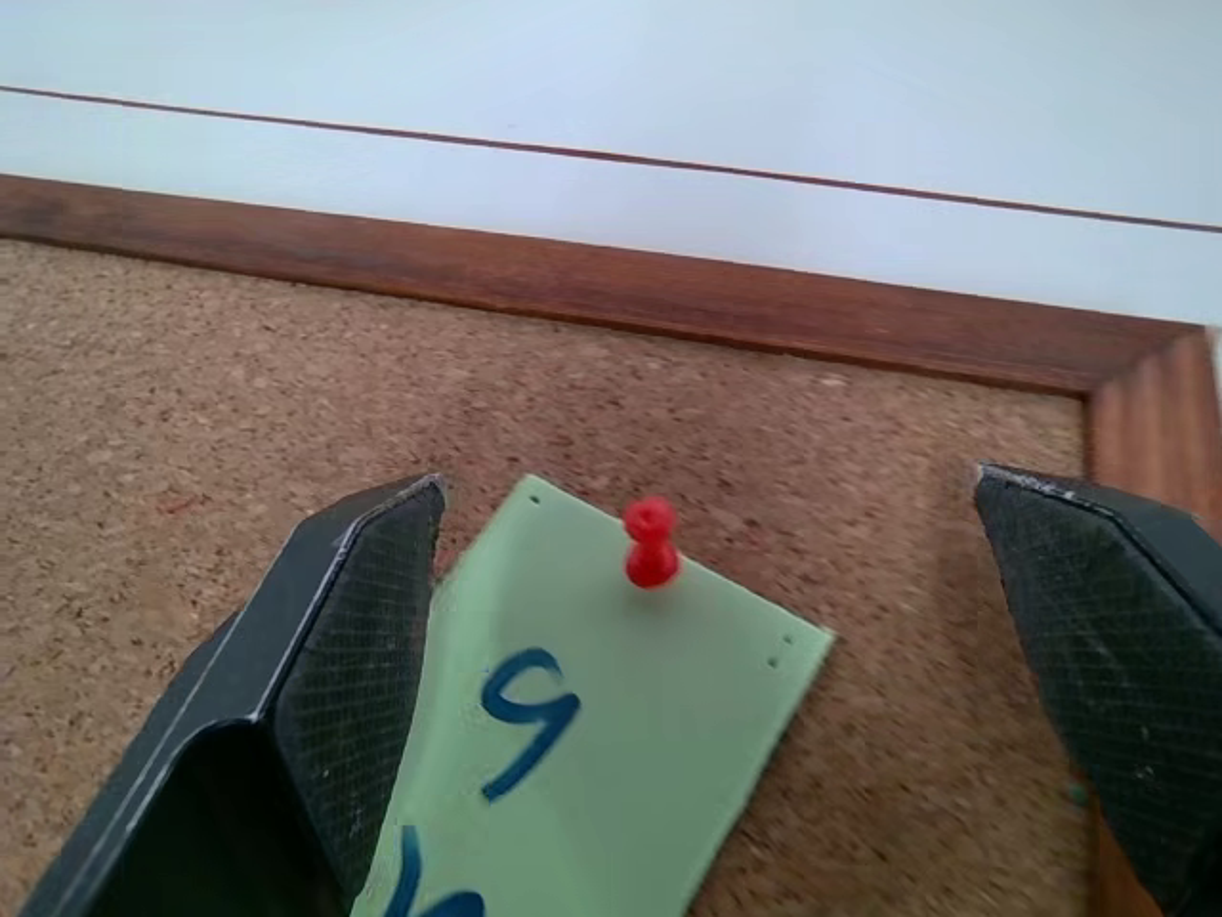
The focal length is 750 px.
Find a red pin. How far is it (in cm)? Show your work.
Position in the image: (650, 539)
Endpoints: (649, 497), (653, 587)
Apparent size = sqrt((653 - 649)**2 + (587 - 497)**2) = 90 px
True size ~ 1.3 cm
Depth = focal length * true size / apparent size = 750 * 1.3 / 90 = 10.8 cm
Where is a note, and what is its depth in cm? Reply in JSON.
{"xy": [611, 736], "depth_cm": 10.0}
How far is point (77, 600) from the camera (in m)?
0.119
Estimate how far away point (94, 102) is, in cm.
22.3
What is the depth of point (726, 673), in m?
0.103
